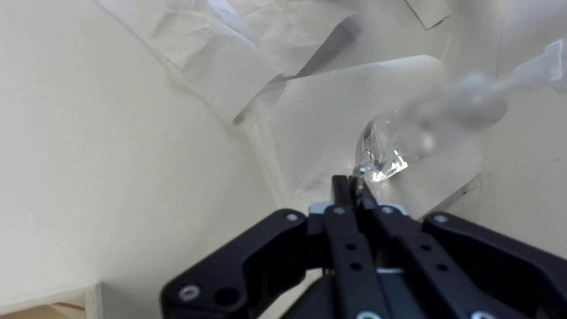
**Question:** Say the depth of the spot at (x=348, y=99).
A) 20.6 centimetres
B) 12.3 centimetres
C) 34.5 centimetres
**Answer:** C)

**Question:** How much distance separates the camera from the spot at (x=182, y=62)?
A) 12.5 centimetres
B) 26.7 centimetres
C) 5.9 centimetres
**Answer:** B)

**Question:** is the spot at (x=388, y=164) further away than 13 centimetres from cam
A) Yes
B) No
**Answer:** A)

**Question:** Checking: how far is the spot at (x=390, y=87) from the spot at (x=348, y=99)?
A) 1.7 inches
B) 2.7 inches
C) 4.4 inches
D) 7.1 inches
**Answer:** B)

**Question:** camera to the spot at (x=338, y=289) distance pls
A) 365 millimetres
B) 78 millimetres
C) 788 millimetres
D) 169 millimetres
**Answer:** B)

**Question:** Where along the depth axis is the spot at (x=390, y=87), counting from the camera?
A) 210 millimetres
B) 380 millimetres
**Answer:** B)

